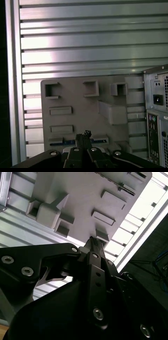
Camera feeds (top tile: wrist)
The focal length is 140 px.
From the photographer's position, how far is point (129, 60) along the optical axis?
37.6 centimetres

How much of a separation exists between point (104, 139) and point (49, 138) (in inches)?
5.34

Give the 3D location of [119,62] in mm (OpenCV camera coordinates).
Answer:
(92, -57, 373)

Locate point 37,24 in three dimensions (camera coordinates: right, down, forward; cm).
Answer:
(-12.4, -15.8, 35.7)

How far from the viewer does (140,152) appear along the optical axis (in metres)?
0.368

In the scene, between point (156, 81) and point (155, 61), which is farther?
point (155, 61)

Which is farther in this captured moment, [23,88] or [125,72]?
[125,72]

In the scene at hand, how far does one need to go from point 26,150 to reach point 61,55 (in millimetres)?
262

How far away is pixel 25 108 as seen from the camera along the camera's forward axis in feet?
1.136

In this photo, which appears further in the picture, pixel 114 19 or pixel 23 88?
pixel 114 19

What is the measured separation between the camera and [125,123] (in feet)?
0.723

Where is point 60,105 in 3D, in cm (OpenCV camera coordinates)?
(-6.0, 5.5, 34.8)

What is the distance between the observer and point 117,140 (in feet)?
1.175

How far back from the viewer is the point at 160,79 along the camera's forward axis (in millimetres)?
324

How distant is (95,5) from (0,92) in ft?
3.534

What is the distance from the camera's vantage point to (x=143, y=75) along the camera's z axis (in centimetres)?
37.7

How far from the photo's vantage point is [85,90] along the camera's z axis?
0.355 metres

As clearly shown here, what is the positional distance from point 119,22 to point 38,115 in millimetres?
324

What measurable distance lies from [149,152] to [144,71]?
20.9 centimetres

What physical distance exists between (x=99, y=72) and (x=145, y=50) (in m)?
0.136

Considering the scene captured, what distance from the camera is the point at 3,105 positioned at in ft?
3.627
